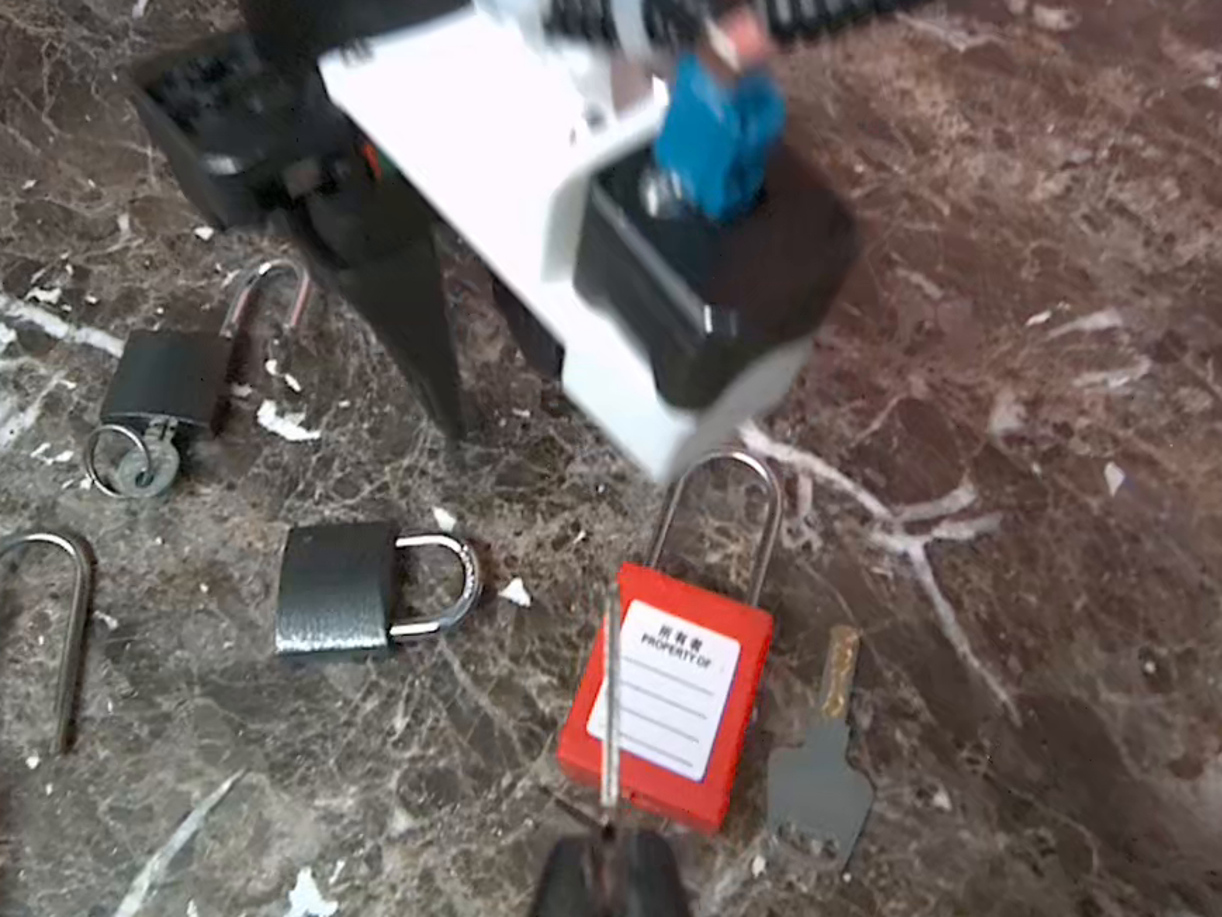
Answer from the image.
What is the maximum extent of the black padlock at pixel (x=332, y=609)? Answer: I'd guess 51mm.
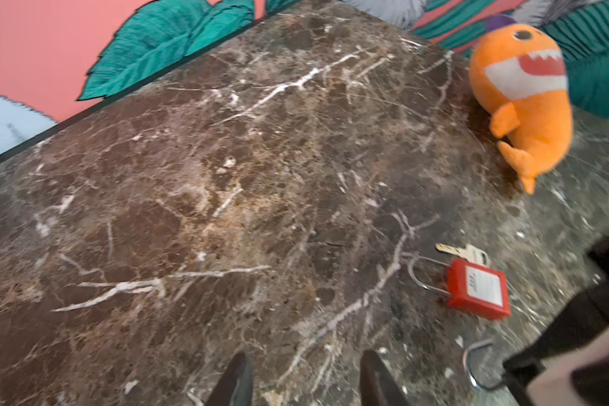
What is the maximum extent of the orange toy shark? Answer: I'd guess 217mm.
